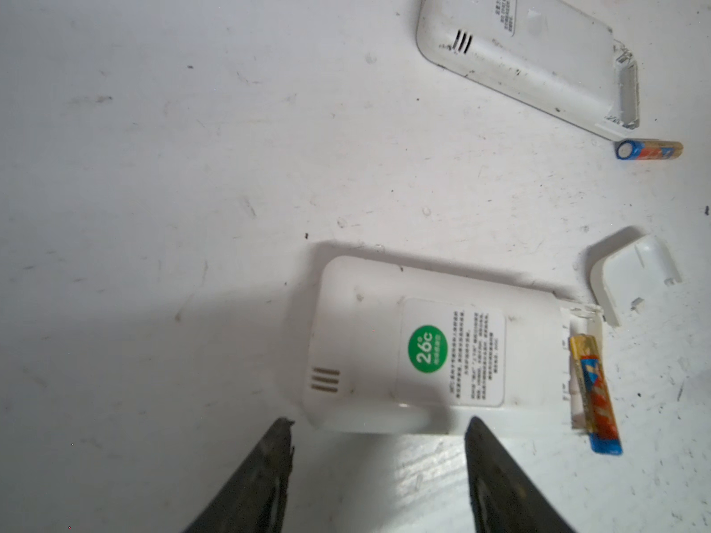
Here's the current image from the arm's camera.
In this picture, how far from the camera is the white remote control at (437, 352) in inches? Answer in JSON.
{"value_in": 4}
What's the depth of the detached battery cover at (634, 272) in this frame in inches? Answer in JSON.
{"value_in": 6}
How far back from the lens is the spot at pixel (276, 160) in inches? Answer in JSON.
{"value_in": 5}
